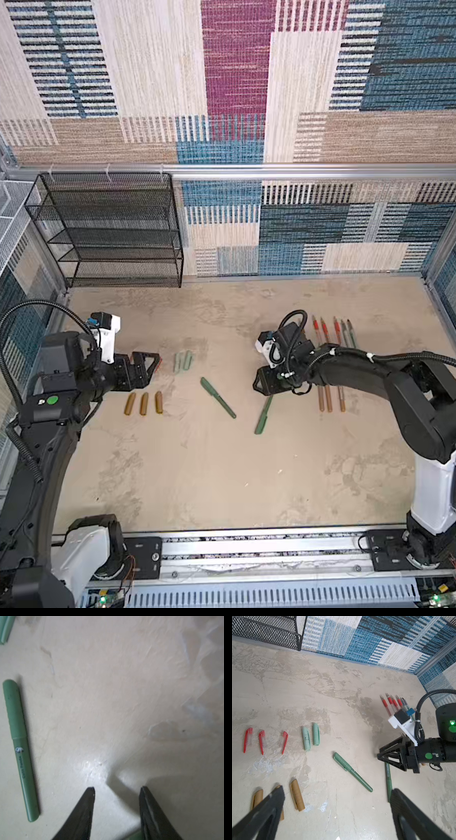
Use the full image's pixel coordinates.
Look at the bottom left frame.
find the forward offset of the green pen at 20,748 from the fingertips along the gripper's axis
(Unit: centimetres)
About 4.7 cm.
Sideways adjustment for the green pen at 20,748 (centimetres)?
Left 9.6 cm.
